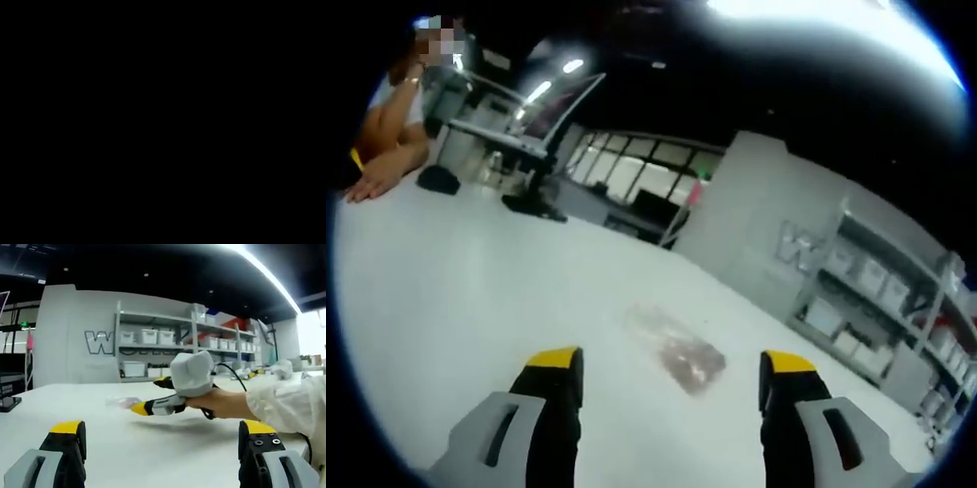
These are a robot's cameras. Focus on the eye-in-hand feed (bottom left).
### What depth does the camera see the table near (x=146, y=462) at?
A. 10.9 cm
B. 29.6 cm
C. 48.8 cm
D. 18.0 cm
D.

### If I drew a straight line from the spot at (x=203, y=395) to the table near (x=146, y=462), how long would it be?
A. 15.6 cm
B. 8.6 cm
A.

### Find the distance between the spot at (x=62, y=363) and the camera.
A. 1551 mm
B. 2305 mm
B.

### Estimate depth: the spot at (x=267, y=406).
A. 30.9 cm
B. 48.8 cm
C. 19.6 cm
C.

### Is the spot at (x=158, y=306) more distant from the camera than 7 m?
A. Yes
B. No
B.

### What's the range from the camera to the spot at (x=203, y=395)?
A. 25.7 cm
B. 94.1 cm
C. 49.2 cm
A.

